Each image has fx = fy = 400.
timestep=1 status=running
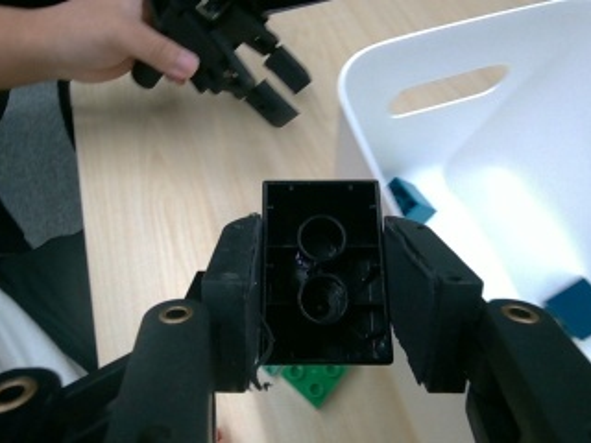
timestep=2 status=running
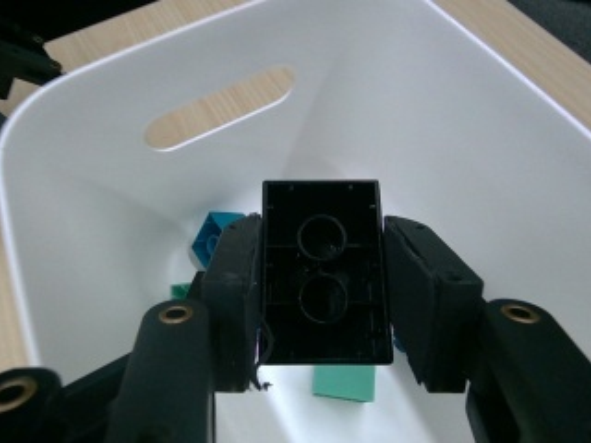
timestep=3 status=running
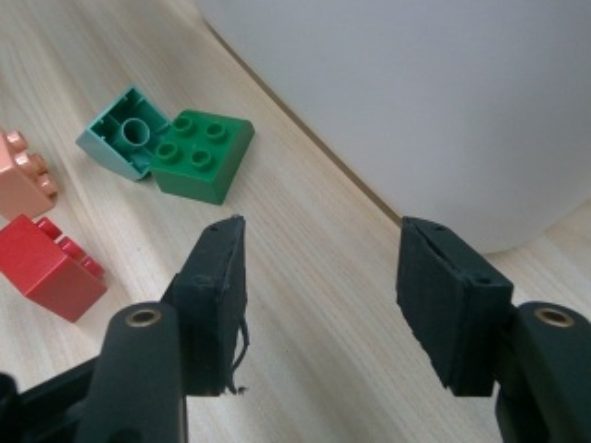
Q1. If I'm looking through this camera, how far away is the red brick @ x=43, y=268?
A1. 13.7 cm.

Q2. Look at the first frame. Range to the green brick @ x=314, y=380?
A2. 25.2 cm.

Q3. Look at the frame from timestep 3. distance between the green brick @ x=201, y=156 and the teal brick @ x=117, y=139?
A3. 4.6 cm.

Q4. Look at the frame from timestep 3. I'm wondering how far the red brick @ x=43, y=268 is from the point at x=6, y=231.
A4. 2.4 cm.

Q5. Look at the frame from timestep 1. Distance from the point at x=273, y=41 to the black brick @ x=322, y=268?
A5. 28.8 cm.

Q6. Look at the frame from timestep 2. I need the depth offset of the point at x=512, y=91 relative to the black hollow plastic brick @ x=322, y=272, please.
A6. 5.4 cm.

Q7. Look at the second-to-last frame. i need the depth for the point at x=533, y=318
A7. 6.7 cm.

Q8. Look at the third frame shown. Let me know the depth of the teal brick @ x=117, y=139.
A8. 18.8 cm.

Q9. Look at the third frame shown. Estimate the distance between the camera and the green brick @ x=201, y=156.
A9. 17.5 cm.

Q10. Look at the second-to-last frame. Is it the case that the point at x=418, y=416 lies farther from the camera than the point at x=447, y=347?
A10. Yes.

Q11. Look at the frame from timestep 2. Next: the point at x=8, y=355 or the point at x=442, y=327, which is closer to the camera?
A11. The point at x=442, y=327.

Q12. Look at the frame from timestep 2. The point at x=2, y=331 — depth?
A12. 25.5 cm.

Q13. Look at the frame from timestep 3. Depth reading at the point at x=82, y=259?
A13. 15.5 cm.

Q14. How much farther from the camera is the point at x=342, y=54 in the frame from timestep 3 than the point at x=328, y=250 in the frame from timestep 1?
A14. 2.7 cm.

